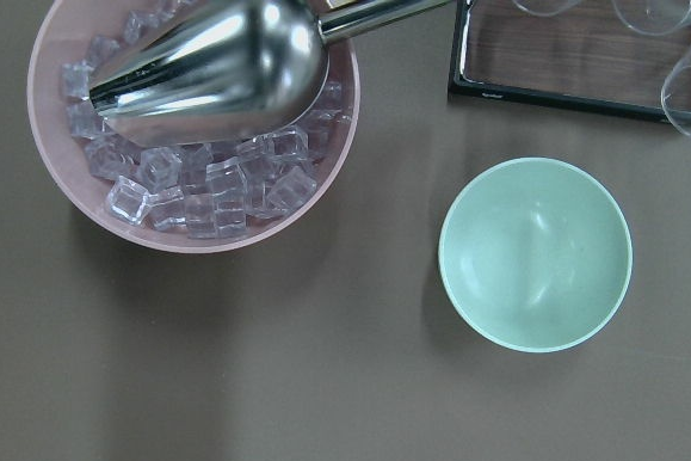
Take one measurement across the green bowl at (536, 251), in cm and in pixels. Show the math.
Physical span ≈ 13.6 cm
Edge pixels: (535, 158), (535, 351)
Apparent span = 351 − 158 = 193 px
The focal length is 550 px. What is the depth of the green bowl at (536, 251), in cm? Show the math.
Distance from the camera = focal length × physical span / apparent span = 550 × 13.6 / 193 = 38.8 cm
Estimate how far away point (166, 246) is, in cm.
33.3
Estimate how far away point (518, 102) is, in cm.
44.3
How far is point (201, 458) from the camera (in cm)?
41.7
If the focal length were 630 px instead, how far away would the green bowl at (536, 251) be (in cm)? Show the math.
Distance from the camera = focal length × physical span / apparent span = 630 × 13.6 / 193 = 44.4 cm
